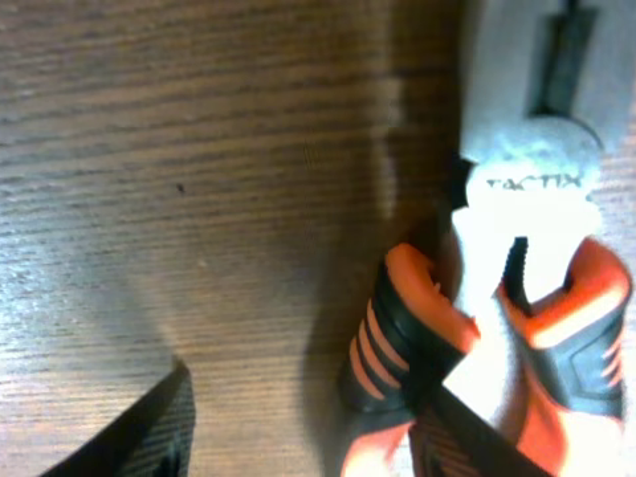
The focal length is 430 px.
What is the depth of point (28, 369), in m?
0.095
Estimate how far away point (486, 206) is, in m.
0.059
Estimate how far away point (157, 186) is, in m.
0.070
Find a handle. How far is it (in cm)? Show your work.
Position in the image: (416, 337)
Opposite edges: (349, 351), (439, 386)
Apparent span = sqrt((439 - 349)^2 + (386 - 351)^2) = 97 px
Actual span: about 1.7 cm
Distance = focal length * actual span / apparent span = 430 * 1.7 / 97 = 7.5 cm
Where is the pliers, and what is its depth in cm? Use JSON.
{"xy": [551, 51], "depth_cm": 5.0}
